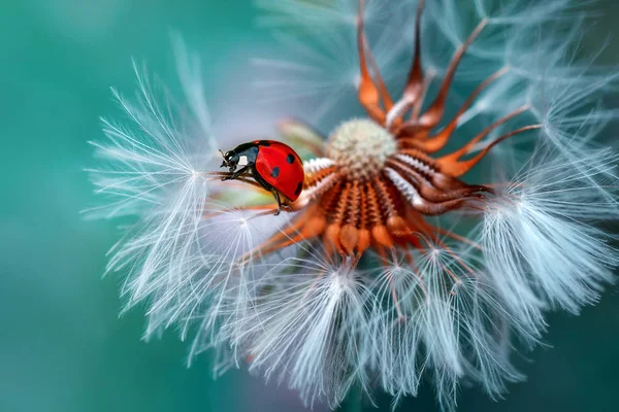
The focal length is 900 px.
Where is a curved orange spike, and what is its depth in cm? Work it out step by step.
Pixel: (447, 81)
Edge pixels: (425, 127), (483, 19)
Apparent span = √((483 − 425)² + (127 − 19)²) = 123 px
True span ≈ 1.1 cm
Depth = focal length × true span / apparent span = 900 × 1.1 / 123 = 8.0 cm
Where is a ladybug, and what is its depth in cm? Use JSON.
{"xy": [268, 168], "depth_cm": 6.5}
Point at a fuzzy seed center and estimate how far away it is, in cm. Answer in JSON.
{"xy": [360, 148], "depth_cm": 7.3}
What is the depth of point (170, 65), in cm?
9.8
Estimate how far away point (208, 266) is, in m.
0.068
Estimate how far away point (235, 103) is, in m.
0.095
